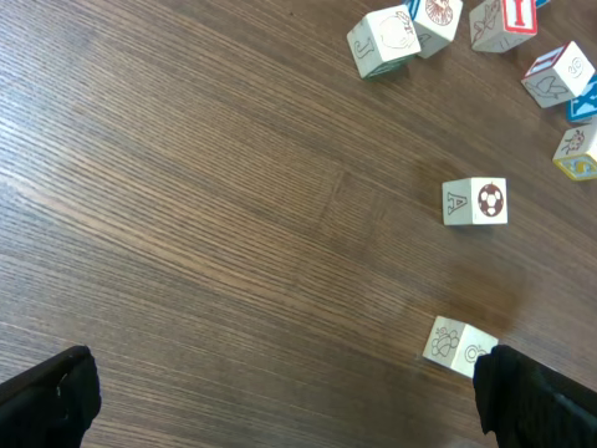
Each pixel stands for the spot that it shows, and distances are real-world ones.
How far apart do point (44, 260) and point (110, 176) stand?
55 mm

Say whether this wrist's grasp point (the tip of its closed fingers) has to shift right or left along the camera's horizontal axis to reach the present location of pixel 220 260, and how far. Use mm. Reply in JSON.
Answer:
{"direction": "left", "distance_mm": 43}

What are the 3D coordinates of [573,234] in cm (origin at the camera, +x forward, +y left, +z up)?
(33.0, -22.5, -0.9)

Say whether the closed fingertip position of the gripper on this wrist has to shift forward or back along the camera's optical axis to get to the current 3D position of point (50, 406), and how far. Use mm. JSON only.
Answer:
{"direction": "back", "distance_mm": 18}

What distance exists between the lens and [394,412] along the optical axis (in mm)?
269

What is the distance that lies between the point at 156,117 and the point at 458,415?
28.2cm

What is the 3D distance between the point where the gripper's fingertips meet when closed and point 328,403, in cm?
17.9

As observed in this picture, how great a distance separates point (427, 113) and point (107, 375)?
26.1cm

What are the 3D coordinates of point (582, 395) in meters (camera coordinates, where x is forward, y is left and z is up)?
(0.069, -0.048, -0.029)

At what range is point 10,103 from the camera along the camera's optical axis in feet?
0.664

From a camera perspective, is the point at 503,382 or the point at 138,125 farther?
the point at 138,125

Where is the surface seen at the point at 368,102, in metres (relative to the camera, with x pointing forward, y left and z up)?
(0.271, -0.047, 0.081)

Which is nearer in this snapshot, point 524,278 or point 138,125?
point 138,125

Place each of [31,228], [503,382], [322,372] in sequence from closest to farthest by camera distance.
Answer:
1. [503,382]
2. [31,228]
3. [322,372]

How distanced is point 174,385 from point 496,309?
232 mm

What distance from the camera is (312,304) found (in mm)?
253

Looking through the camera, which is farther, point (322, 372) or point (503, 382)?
point (322, 372)

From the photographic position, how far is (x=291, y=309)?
0.813 ft

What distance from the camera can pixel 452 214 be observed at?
0.910ft

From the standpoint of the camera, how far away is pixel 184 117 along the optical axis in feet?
0.758

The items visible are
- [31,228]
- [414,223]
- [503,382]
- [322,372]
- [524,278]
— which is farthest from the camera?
[524,278]

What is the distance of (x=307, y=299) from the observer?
25.2 centimetres

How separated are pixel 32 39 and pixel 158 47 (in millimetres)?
63

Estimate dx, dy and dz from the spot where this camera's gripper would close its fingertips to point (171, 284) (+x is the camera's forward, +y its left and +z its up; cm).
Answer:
(13.0, 6.9, 0.0)

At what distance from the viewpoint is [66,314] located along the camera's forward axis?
20.7cm

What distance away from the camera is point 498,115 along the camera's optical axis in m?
0.308

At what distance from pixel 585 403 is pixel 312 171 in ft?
0.667
